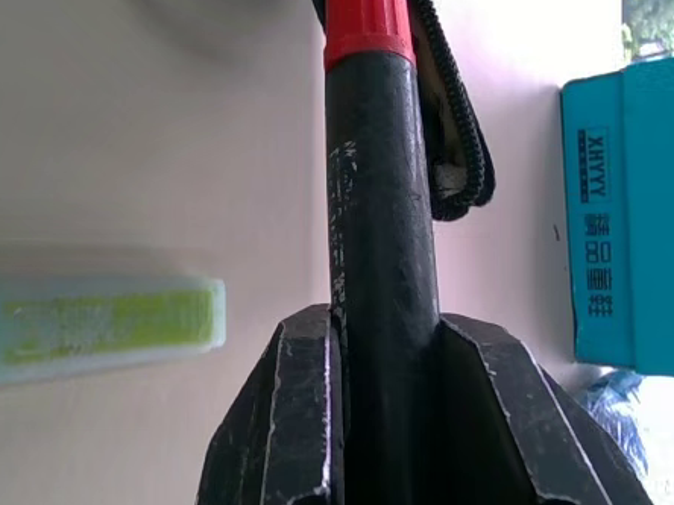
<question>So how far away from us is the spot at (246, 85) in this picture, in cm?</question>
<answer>17.1</answer>
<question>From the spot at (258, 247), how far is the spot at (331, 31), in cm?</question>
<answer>7.7</answer>
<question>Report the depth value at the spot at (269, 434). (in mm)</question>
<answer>61</answer>
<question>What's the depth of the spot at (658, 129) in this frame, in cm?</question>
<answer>33.6</answer>
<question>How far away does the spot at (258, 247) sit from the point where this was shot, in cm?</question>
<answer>17.1</answer>
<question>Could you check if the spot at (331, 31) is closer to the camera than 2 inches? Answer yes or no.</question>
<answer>No.</answer>
